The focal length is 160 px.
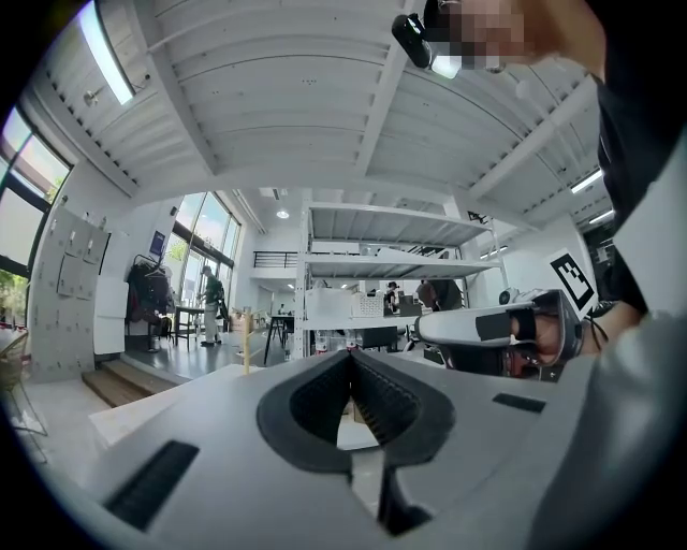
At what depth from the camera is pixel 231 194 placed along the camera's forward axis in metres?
4.68

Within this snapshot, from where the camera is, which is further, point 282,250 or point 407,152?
point 282,250

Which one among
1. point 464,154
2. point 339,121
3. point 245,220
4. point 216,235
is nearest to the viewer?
point 339,121

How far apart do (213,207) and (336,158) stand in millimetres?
4988

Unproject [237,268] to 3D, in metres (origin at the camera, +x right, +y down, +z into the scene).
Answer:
(-4.248, -0.088, 5.621)

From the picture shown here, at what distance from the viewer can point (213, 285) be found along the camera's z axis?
2.81m

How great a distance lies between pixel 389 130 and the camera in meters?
1.40

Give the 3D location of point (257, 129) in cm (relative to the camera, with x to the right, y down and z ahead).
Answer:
(-96.7, -151.8, 128.0)

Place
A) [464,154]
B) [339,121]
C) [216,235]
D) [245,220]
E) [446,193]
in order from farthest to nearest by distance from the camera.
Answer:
[245,220] → [216,235] → [446,193] → [464,154] → [339,121]

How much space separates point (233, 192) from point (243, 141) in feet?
14.58

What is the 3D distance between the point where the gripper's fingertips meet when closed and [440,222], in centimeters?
162.4

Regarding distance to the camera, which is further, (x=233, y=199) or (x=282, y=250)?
(x=282, y=250)

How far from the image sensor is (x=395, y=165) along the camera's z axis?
6.256 ft

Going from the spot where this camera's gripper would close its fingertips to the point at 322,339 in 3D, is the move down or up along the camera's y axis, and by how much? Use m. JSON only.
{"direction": "down", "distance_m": 0.508}

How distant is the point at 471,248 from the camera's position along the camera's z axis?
6.055 ft

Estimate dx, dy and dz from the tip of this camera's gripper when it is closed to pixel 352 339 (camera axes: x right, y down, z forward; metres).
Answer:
(0.042, 0.563, 1.253)

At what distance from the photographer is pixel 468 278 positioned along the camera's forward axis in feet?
5.97

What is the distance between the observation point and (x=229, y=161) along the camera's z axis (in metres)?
1.60

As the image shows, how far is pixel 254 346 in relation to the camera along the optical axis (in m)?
3.10

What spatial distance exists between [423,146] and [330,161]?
1176 mm

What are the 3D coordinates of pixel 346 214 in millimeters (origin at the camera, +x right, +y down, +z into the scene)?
(-6, -464, 1299)

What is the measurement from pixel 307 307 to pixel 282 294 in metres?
6.38

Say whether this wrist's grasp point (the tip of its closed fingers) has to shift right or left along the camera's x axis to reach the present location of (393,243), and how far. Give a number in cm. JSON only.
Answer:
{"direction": "right", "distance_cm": 54.7}

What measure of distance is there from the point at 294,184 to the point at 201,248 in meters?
4.15

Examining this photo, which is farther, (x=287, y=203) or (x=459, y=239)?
(x=287, y=203)

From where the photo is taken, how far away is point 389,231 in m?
1.60

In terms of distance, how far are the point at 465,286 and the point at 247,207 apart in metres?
7.09
